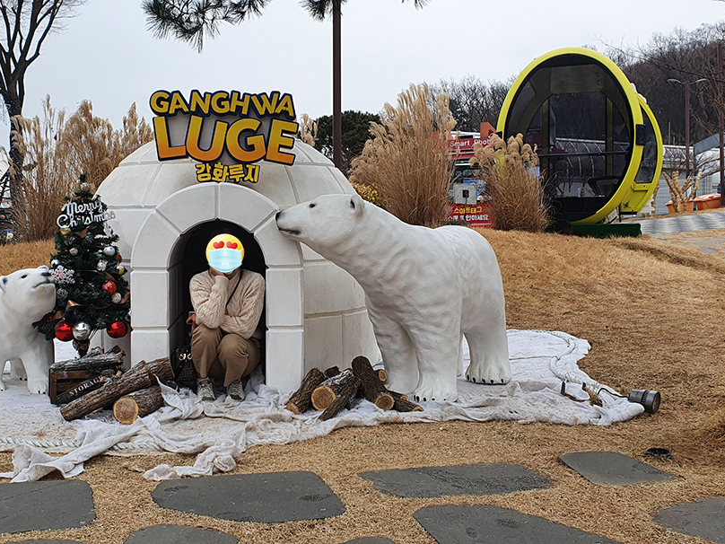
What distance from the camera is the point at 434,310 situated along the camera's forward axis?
4700 millimetres

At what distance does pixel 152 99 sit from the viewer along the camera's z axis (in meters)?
4.76

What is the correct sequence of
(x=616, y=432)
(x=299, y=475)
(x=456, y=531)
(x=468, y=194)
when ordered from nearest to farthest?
(x=456, y=531), (x=299, y=475), (x=616, y=432), (x=468, y=194)

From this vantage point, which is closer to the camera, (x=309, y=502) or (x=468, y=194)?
(x=309, y=502)

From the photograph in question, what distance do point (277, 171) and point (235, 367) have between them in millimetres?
1414

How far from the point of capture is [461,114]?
42.2m

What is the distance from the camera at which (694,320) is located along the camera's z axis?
8.55 m

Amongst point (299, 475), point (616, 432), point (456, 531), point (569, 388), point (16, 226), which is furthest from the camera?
point (16, 226)

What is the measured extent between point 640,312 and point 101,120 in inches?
299

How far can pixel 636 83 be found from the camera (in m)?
39.4

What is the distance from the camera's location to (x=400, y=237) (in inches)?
181

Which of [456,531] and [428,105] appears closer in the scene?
[456,531]

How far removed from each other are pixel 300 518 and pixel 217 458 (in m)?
0.77

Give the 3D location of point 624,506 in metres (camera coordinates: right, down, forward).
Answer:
(0.98, 0.88, 3.02)

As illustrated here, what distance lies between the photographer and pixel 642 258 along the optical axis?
38.4 feet

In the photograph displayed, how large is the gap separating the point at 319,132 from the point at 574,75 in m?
14.4

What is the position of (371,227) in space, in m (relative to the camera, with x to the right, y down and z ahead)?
(0.05, -0.26, 4.50)

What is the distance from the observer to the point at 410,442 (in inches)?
156

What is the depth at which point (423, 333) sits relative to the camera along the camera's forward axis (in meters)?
4.74

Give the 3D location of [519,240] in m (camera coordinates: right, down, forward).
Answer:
(2.26, -0.47, 11.53)

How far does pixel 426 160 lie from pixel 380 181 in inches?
29.1

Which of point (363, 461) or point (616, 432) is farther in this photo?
point (616, 432)

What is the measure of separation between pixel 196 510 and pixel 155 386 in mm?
1738
